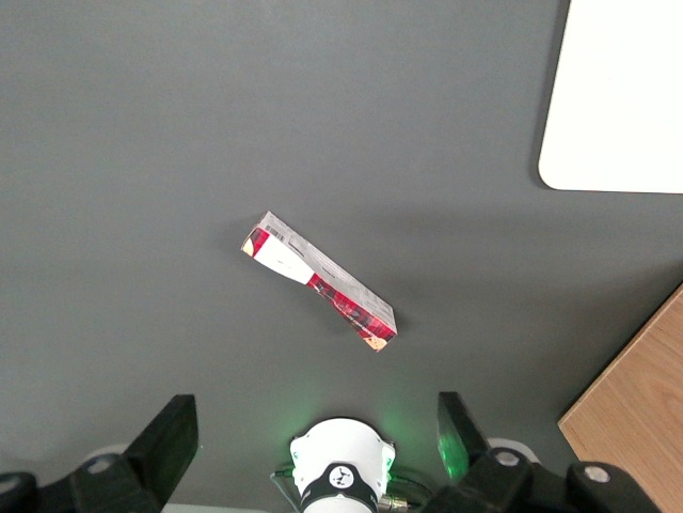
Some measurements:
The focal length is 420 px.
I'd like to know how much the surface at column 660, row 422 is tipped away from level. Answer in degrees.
89 degrees
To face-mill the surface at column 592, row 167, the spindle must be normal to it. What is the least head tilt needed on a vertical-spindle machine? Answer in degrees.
0 degrees
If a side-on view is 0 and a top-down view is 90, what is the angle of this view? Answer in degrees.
67 degrees
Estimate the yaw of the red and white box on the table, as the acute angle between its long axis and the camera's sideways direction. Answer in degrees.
40 degrees
